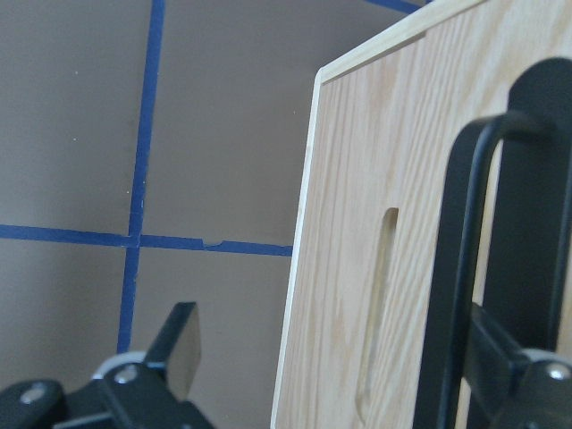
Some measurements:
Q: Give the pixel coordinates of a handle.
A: [456, 269]
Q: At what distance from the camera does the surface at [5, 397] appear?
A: About 0.093 m
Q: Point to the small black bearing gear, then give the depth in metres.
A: No small black bearing gear in view, so I can't say.
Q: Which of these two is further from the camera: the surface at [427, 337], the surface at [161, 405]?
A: The surface at [427, 337]
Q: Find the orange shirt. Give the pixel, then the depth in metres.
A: I don't see an orange shirt.
